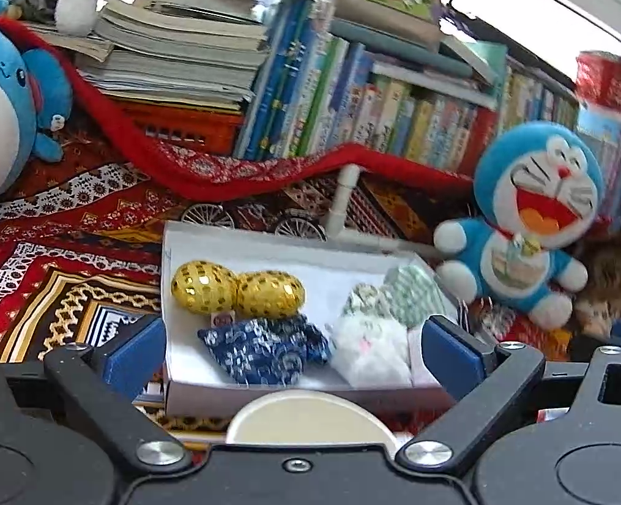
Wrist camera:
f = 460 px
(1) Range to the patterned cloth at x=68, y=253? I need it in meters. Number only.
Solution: 0.396
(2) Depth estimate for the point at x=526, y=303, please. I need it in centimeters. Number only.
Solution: 54.6
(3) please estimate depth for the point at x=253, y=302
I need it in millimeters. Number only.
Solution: 359
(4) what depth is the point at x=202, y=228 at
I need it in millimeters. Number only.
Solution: 462
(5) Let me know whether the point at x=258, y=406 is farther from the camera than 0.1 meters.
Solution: Yes.
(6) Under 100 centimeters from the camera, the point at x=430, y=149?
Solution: Yes.
